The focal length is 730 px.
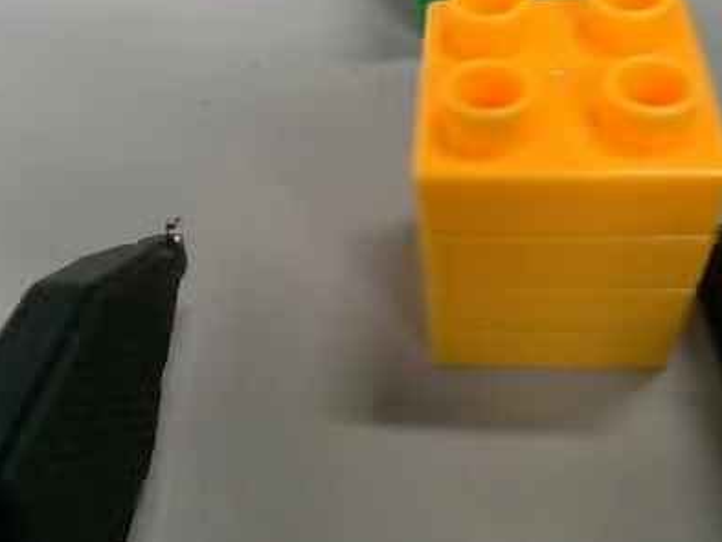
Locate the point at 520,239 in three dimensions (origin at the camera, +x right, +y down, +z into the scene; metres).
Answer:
(0.018, -0.003, 0.080)

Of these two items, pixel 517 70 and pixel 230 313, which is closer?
pixel 517 70

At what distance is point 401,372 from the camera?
10.2 centimetres

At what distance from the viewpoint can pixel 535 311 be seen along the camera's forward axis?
8.7 centimetres

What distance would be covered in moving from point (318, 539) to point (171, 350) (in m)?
0.036

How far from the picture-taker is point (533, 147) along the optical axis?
74 millimetres

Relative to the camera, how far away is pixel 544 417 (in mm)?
96

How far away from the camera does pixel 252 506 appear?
0.093 meters

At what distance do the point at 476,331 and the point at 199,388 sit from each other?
40 mm

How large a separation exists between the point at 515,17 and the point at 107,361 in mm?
57

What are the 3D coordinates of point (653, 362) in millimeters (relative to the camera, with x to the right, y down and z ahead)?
(38, 12, 94)

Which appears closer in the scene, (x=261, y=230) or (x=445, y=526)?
(x=445, y=526)

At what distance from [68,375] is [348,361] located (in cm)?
4.7

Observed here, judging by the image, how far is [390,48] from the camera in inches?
5.80

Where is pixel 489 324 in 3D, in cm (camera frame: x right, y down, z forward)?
(1.6, 0.6, 9.0)

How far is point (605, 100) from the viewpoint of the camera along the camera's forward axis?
73mm

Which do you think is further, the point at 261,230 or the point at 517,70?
the point at 261,230

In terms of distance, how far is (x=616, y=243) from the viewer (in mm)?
78

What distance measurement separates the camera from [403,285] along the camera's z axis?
11.1 centimetres

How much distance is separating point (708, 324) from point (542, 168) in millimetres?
40

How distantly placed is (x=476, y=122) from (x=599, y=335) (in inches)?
1.33
